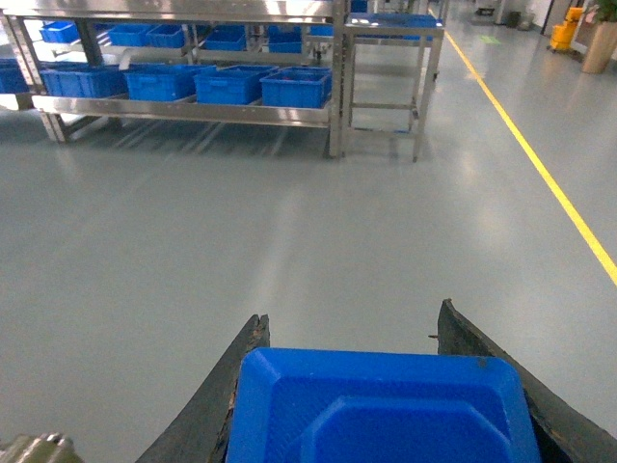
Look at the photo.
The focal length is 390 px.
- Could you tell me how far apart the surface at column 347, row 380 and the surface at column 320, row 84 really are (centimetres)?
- 229.5 centimetres.
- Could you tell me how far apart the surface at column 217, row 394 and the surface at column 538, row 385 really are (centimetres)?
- 5.3 centimetres.
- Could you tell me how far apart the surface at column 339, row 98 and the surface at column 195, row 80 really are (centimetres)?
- 84.6 centimetres.
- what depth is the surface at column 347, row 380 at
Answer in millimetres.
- 61 millimetres.
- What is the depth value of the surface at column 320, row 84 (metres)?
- 2.174 metres.
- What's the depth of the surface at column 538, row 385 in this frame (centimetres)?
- 6.5 centimetres.
